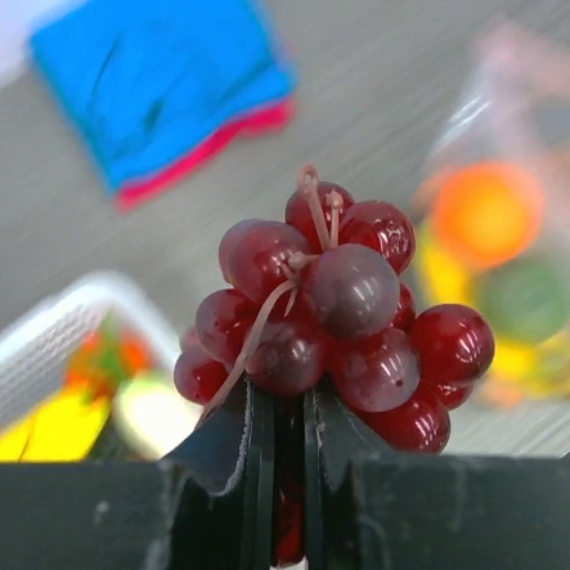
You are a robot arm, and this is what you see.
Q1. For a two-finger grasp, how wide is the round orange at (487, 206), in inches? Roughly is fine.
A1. 3 inches.

